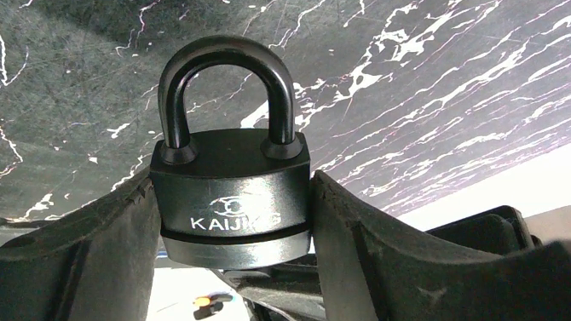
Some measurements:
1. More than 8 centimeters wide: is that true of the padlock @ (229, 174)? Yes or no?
no
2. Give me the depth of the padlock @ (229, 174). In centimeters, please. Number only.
11.6
